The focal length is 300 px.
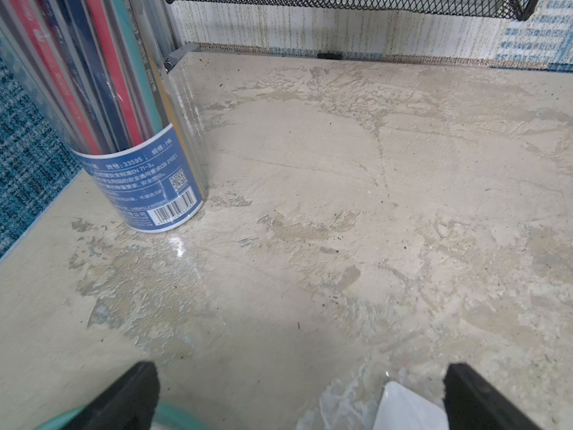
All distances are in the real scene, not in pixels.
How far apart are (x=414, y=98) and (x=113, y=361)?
0.332 metres

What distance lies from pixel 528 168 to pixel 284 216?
206mm

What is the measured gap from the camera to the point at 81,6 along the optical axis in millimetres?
146

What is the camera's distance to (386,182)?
0.784 feet

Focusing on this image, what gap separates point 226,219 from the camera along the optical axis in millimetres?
234

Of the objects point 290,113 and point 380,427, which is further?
point 290,113

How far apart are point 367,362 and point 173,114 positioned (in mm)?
185

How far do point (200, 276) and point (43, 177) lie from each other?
0.250m

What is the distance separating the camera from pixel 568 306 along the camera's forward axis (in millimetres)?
163

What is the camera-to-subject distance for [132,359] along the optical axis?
177mm

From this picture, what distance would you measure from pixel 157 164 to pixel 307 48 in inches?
11.70

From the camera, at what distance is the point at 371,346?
0.164 metres

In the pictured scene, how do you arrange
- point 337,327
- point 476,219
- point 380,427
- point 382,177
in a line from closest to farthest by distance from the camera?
point 380,427, point 337,327, point 476,219, point 382,177

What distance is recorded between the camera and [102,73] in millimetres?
164

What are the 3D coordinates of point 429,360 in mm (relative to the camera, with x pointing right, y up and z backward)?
(77, -73, -156)

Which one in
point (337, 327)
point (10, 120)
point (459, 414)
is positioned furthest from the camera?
point (10, 120)

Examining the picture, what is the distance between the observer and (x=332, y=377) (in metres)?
0.157

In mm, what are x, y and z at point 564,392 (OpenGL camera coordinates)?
(139, -83, -140)

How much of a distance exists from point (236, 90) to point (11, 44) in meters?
0.223

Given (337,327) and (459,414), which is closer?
(459,414)

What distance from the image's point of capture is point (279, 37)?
1.349 feet

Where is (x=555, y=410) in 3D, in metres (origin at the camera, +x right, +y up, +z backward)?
(0.130, -0.088, -0.136)

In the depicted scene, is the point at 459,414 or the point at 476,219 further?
the point at 476,219
